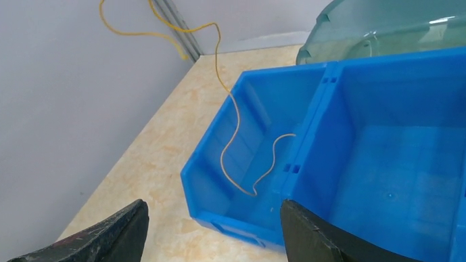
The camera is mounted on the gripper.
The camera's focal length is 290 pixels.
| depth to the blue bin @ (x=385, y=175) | 37.0 centimetres |
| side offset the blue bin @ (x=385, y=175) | 21.0 centimetres right |
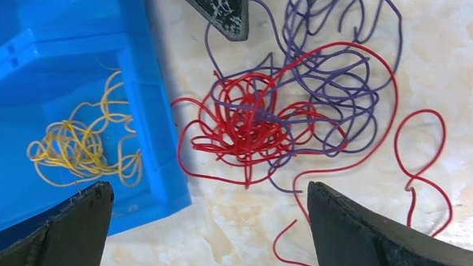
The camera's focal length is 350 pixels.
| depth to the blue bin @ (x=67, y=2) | 38.3 centimetres |
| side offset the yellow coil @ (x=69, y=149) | 15.0 centimetres left |
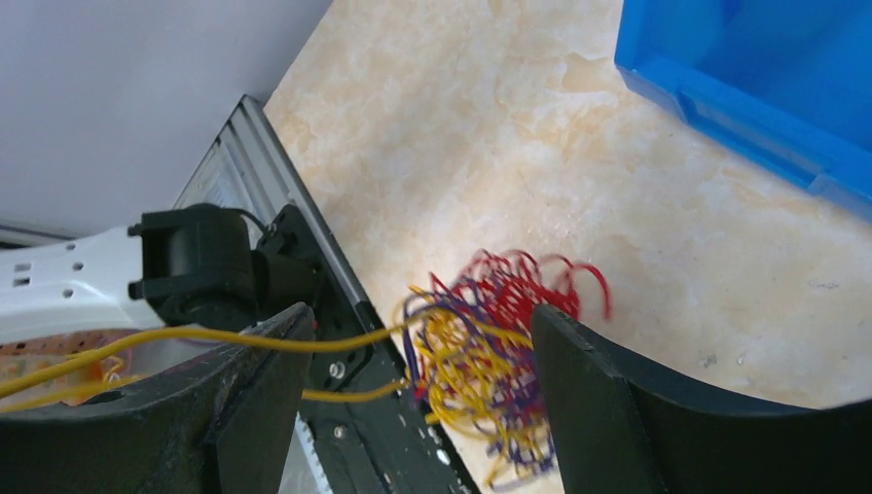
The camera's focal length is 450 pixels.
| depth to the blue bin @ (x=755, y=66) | 24.3 centimetres |
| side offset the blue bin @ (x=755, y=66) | 18.1 centimetres right |
